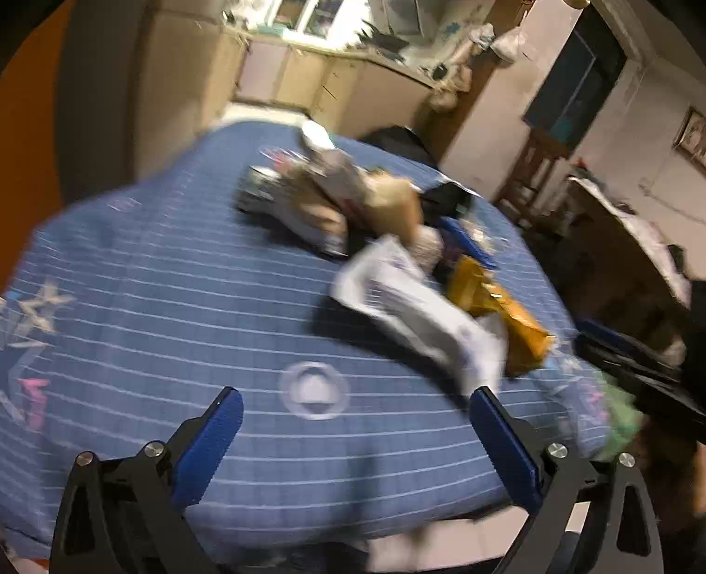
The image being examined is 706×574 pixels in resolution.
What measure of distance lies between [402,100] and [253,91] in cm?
189.8

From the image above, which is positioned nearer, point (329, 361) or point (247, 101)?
point (329, 361)

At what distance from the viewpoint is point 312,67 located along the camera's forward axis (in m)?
2.311

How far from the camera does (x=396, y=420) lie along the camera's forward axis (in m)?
0.204

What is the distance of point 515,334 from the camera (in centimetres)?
24.8

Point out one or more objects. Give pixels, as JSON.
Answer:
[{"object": "yellow pack", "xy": [502, 311]}, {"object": "white mailer", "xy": [417, 311]}]

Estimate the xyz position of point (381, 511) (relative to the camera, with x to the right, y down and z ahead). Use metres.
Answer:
(0.019, 0.150, 0.148)

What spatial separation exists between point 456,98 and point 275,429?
1.775m

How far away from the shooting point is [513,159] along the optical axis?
159.7cm

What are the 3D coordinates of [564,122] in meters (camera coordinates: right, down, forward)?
(1.610, -1.320, 1.479)

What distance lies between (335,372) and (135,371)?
0.516ft

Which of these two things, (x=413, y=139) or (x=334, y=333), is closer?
(x=334, y=333)

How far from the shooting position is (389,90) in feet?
4.567

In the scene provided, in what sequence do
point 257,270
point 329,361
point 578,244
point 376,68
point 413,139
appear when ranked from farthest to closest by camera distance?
point 413,139 > point 376,68 > point 578,244 > point 257,270 > point 329,361

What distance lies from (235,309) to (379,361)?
0.429 ft

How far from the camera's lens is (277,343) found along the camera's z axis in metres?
0.217

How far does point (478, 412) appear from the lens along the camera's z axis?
108mm

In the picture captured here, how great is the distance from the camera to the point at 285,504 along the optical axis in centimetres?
13.5
